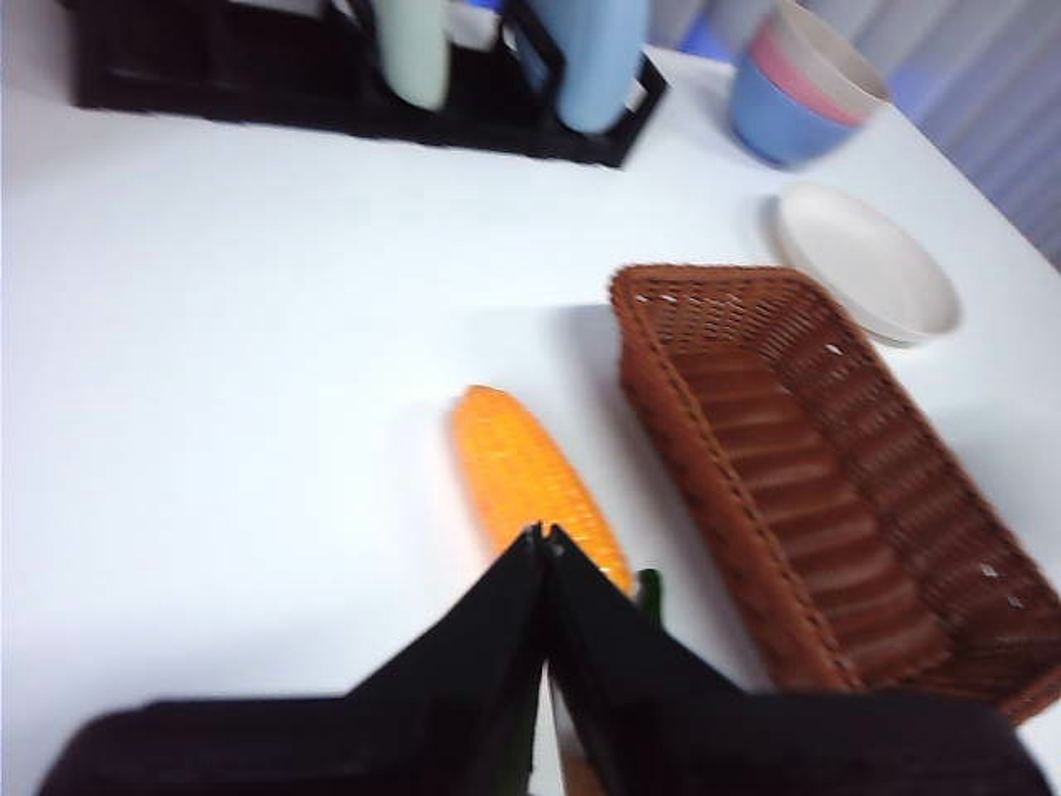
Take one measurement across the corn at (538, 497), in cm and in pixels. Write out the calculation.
Real size ≈ 5.2 cm
Endpoints: (480, 532), (577, 475)
Size in pixels = √((577 − 480)² + (532 − 475)²) = 113 px
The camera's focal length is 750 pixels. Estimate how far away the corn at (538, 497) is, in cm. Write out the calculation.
Depth = focal length × real size ÷ size in pixels = 750 × 5.2 ÷ 113 = 34.5 cm
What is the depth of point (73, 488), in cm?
30.2
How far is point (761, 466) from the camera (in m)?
0.455
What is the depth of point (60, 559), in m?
0.285
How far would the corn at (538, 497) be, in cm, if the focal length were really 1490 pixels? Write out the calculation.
Depth = focal length × real size ÷ size in pixels = 1490 × 5.2 ÷ 113 = 68.6 cm
